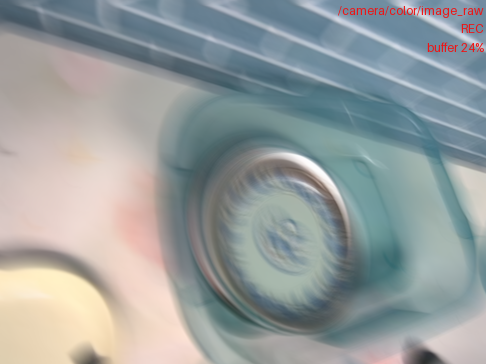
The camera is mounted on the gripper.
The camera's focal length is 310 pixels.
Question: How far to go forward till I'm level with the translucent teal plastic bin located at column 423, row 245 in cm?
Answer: Only counting the approach direction, the translucent teal plastic bin located at column 423, row 245 is forward of the fingertip plane by 30.1 cm.

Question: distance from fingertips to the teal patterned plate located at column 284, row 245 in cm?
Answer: From the end effector fingertips to the teal patterned plate located at column 284, row 245 it is 22.7 cm.

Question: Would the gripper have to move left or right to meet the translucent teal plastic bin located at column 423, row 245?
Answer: The side of the gripper that the translucent teal plastic bin located at column 423, row 245 is on is the right.

